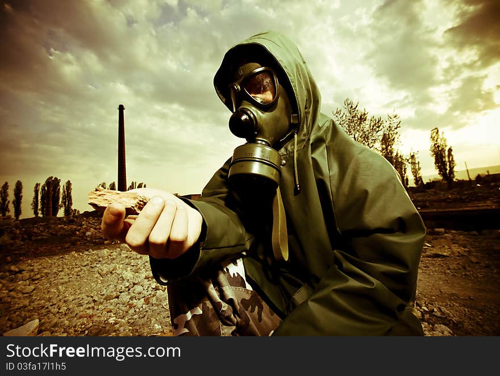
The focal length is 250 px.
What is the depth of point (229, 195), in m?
0.771
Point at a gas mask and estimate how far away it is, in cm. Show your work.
Position in the image: (262, 141)
Edges: (251, 62), (275, 258)
Apparent span = sqrt((275 - 251)^2 + (258 - 62)^2) = 197 px
Real span: about 53.8 cm
Distance = focal length * real span / apparent span = 250 * 53.8 / 197 = 68.3 cm
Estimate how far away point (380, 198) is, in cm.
53.6
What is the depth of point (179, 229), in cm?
40.0
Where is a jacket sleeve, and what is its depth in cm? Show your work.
Position in the image: (365, 256)
Edges: (353, 334), (382, 157)
Apparent span = sqrt((382 - 353)^2 + (334 - 157)^2) = 179 px
Real span: about 36.0 cm
Distance = focal length * real span / apparent span = 250 * 36.0 / 179 = 50.3 cm
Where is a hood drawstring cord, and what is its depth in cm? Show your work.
Position in the image: (295, 164)
Edges: (295, 131), (296, 193)
Apparent span = sqrt((296 - 295)^2 + (193 - 131)^2) = 62 px
Real span: about 15.9 cm
Distance = focal length * real span / apparent span = 250 * 15.9 / 62 = 64.1 cm
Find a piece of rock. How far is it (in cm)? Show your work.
Position in the image: (118, 197)
Edges: (87, 196), (146, 203)
Apparent span = sqrt((146 - 87)^2 + (203 - 196)^2) = 59 px
Real span: about 9.8 cm
Distance = focal length * real span / apparent span = 250 * 9.8 / 59 = 41.5 cm
